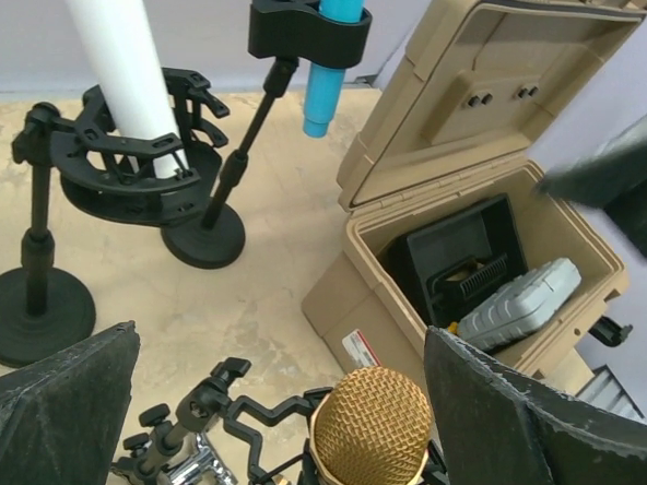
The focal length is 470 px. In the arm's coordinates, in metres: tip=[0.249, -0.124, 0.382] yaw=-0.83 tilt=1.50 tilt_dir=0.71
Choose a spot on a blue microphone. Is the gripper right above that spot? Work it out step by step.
Blue microphone: at (324, 75)
Spot straight below the gripper: below the image
Error right in the image ≈ 0.061 m
Error up in the image ≈ 0.302 m
Image right, in the arm's axes = (cos(yaw), sin(yaw)) = (cos(-0.83), sin(-0.83)) = (0.675, -0.738)
Image up, in the arm's axes = (-sin(yaw), cos(yaw)) = (0.738, 0.675)
Move = error right × image right + error up × image up = 0.061 × (0.675, -0.738) + 0.302 × (0.738, 0.675) = (0.264, 0.159) m
New position = tip + move = (0.249, -0.124) + (0.264, 0.159) = (0.513, 0.035) m
Length of the move = √(0.264² + 0.159²) = 0.308 m
Lined up (within 0.02 m)? 0.308 ≥ 0.02, so no
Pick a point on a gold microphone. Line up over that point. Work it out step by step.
Gold microphone: at (372, 422)
Spot straight below the gripper: below the image
Error right in the image ≈ 0.047 m
Error up in the image ≈ -0.013 m, after correcting for the viewing angle (in raw pixels, the point is above the landing spot)
Image right, in the arm's axes = (cos(yaw), sin(yaw)) = (cos(-0.83), sin(-0.83)) = (0.675, -0.738)
Image up, in the arm's axes = (-sin(yaw), cos(yaw)) = (0.738, 0.675)
Move = error right × image right + error up × image up = 0.047 × (0.675, -0.738) + (-0.013) × (0.738, 0.675) = (0.022, -0.043) m
New position = tip + move = (0.249, -0.124) + (0.022, -0.043) = (0.271, -0.167) m
Length of the move = √(0.022² + (-0.043)²) = 0.048 m
Already lined up (within 0.02 m)? 0.048 ≥ 0.02, so no
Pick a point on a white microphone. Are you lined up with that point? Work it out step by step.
White microphone: at (127, 86)
Spot straight below the gripper: below the image
Error right in the image ≈ -0.074 m
Error up in the image ≈ 0.142 m
Image right, in the arm's axes = (cos(yaw), sin(yaw)) = (cos(-0.83), sin(-0.83)) = (0.675, -0.738)
Image up, in the arm's axes = (-sin(yaw), cos(yaw)) = (0.738, 0.675)
Move = error right × image right + error up × image up = -0.074 × (0.675, -0.738) + 0.142 × (0.738, 0.675) = (0.055, 0.150) m
New position = tip + move = (0.249, -0.124) + (0.055, 0.150) = (0.304, 0.026) m
Length of the move = √(0.055² + 0.150²) = 0.160 m
Lined up (within 0.02 m)? 0.160 ≥ 0.02, so no
